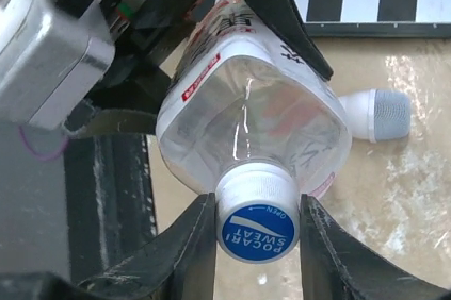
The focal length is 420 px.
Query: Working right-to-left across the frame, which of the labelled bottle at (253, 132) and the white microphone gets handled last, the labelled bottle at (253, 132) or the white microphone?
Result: The labelled bottle.
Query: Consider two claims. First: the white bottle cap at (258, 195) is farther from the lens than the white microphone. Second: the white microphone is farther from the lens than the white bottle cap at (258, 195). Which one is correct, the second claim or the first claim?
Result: The second claim.
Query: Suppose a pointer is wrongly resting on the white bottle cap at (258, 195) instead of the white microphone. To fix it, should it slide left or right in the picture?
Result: Right.
